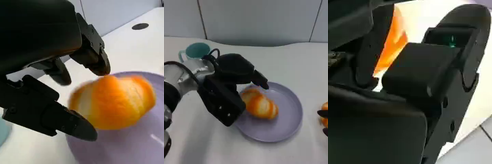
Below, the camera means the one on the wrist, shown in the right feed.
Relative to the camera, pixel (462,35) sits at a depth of 0.118 m.
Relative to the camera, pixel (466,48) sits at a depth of 0.112 m.
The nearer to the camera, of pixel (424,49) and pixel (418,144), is pixel (418,144).
